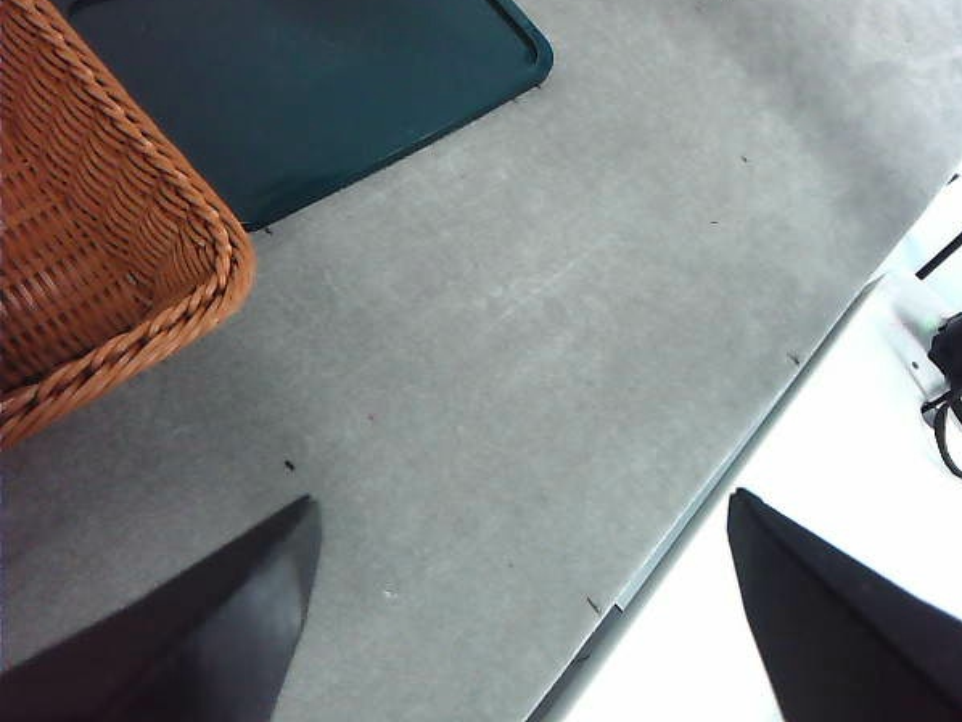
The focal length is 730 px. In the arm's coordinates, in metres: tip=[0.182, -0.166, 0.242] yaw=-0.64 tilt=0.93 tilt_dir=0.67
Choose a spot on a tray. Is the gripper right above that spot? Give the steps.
Tray: pixel (295, 69)
Going straight down, the gripper lands at: (358, 663)
Gap right in the image ~ -0.074 m
Gap up in the image ~ 0.305 m
Image right, in the arm's axes = (cos(yaw), sin(yaw)) = (cos(-0.64), sin(-0.64)) = (0.802, -0.597)
Image up, in the arm's axes = (-sin(yaw), cos(yaw)) = (0.597, 0.802)
Move = gap right * image right + gap up * image up = -0.074 * (0.802, -0.597) + 0.305 * (0.597, 0.802) = (0.123, 0.289) m
New position = tip + move = (0.182, -0.166) + (0.123, 0.289) = (0.305, 0.123) m
Length of the move = sqrt(0.123**2 + 0.289**2) = 0.314 m
Lined up (within 0.02 m)? 0.314 >= 0.02, so no
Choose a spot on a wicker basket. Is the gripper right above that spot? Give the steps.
Wicker basket: pixel (126, 259)
Going straight down, the gripper lands at: (358, 663)
Gap right in the image ~ -0.123 m
Gap up in the image ~ 0.157 m
Image right, in the arm's axes = (cos(yaw), sin(yaw)) = (cos(-0.64), sin(-0.64)) = (0.802, -0.597)
Image up, in the arm's axes = (-sin(yaw), cos(yaw)) = (0.597, 0.802)
Move = gap right * image right + gap up * image up = -0.123 * (0.802, -0.597) + 0.157 * (0.597, 0.802) = (-0.005, 0.199) m
New position = tip + move = (0.182, -0.166) + (-0.005, 0.199) = (0.177, 0.033) m
Length of the move = sqrt((-0.005)**2 + 0.199**2) = 0.199 m
Lined up (within 0.02 m)? 0.199 >= 0.02, so no
